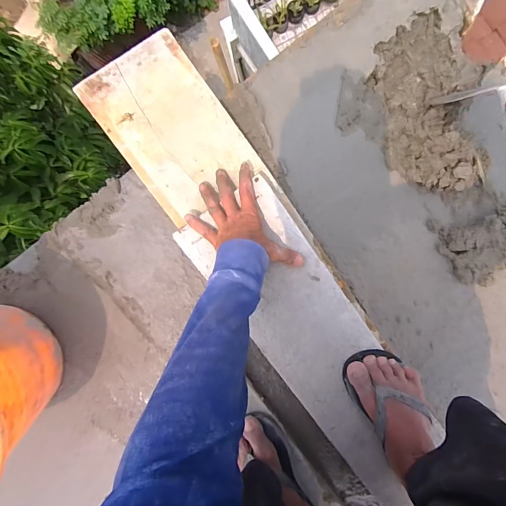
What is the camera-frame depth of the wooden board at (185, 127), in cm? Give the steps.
Edge pixels: (102, 68), (203, 210)
Physical size parallel to the image plane ≈ 27.9 cm
Size in the image = √((203 − 102)² + (210 − 68)²) = 174 px
Focal length ≈ 320 px
Distance from the camera = focal length × physical size ÷ size in the image = 320 × 27.9 ÷ 174 = 51.3 cm
